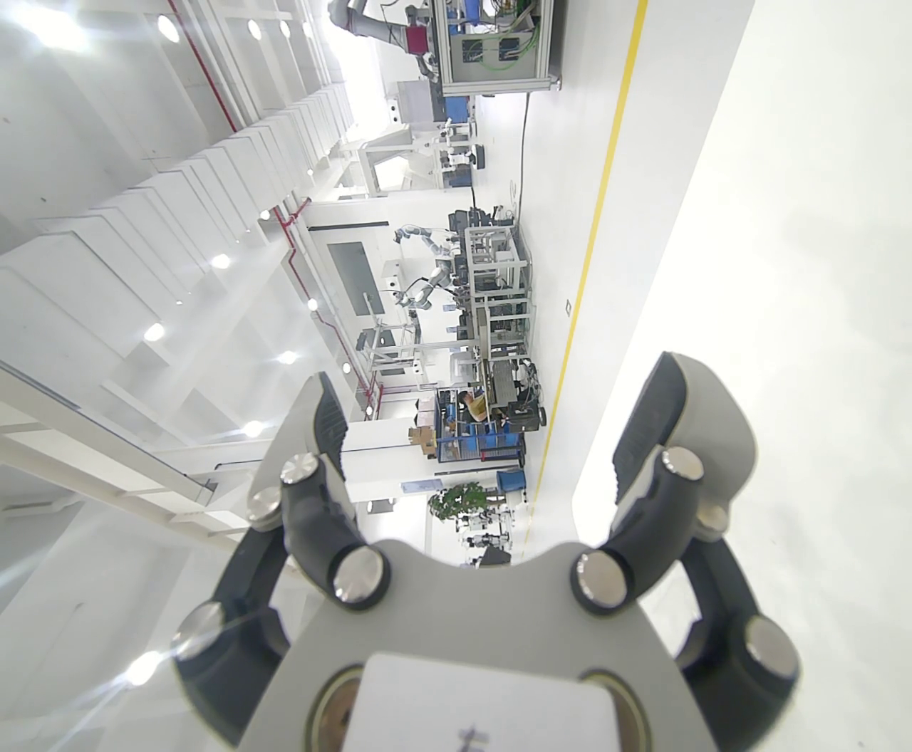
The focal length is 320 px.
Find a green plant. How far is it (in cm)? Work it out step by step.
Location: (467, 497)
Opposite edges: (430, 510), (485, 491)
Size in pixels = √((485 − 430)² + (510 − 491)²) = 58 px
Actual size ≈ 105.6 cm
Distance from the camera = focal length × actual size / size in pixels = 320 × 105.6 / 58 = 582.6 cm
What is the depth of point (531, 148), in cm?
345.1
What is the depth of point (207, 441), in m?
4.638
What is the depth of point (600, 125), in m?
1.951
